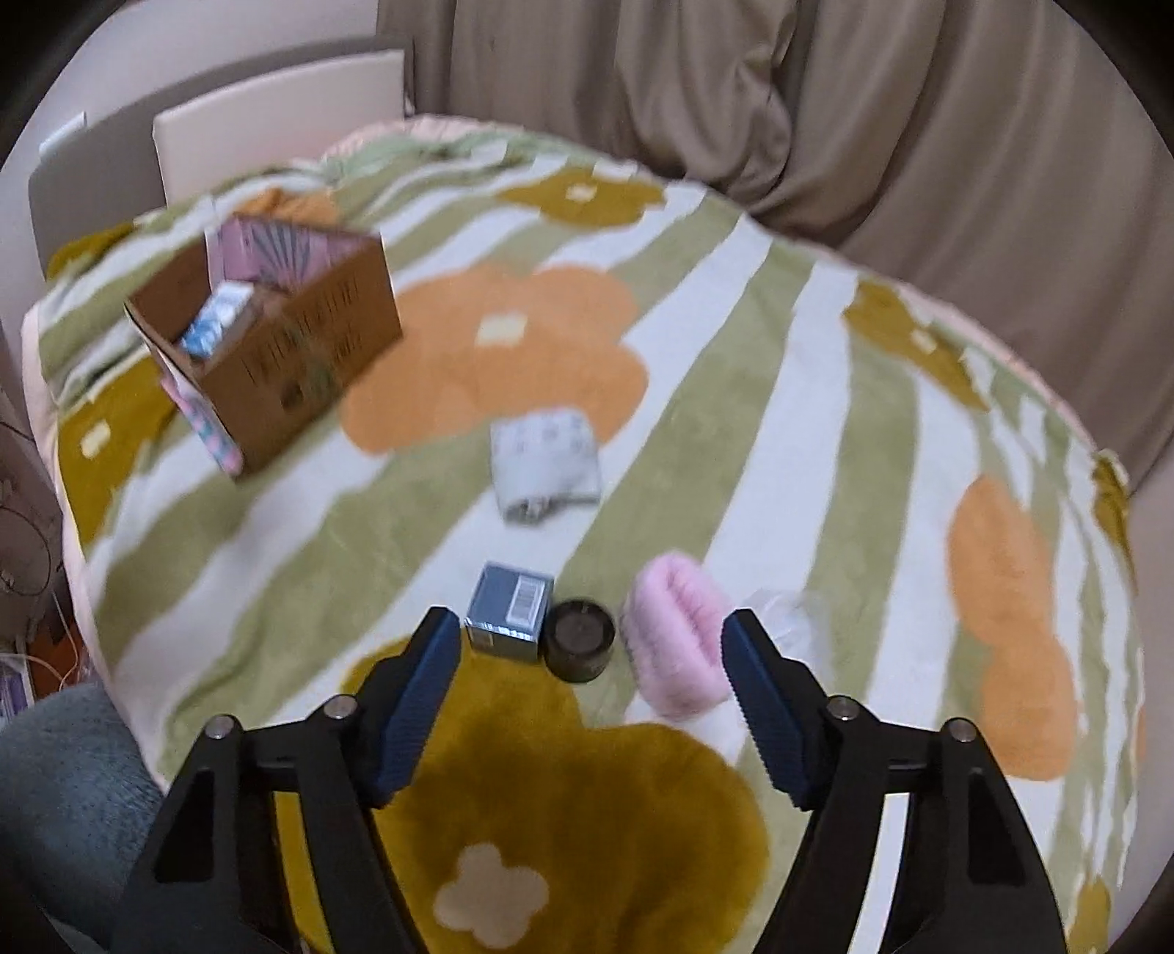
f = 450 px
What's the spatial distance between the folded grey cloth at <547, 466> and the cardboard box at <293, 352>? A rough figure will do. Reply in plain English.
~8 in
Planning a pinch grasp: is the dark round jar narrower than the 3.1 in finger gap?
yes
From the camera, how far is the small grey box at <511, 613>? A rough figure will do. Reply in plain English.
I'd say 8 in.
